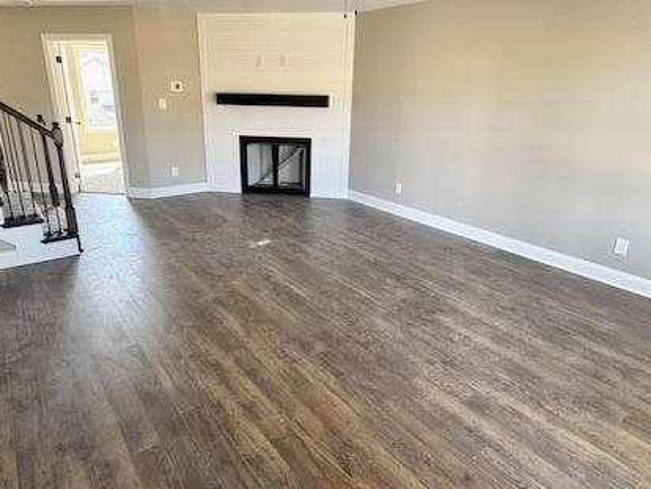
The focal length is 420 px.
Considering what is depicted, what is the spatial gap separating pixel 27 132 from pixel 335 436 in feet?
19.4

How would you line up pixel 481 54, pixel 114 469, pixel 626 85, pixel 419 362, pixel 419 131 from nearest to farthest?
pixel 114 469, pixel 419 362, pixel 626 85, pixel 481 54, pixel 419 131

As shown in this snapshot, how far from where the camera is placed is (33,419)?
2118mm

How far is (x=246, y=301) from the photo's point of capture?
3.29 m

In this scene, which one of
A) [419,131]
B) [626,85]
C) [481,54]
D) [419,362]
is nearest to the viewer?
[419,362]

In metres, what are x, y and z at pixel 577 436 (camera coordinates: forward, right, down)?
(2.17, 1.25, 0.94)

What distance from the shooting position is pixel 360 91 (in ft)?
18.3

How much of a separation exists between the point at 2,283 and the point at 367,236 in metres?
3.41

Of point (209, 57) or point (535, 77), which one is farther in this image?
point (209, 57)

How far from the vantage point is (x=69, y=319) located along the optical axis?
2961mm

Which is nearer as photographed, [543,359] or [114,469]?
[114,469]

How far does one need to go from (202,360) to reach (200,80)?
14.8ft

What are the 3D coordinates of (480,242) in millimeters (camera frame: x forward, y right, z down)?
(4626, 1670, -28)

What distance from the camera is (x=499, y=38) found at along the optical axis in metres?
4.03

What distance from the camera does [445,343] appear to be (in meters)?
2.86

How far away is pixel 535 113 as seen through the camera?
3.95 m

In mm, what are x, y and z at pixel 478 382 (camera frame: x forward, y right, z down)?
(2505, 882, 793)

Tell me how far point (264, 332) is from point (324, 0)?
381cm

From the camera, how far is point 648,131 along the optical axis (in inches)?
131

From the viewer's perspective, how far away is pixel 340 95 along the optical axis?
5.74 m

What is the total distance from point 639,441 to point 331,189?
4665mm

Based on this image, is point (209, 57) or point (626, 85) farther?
point (209, 57)

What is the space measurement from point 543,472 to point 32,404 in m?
2.52
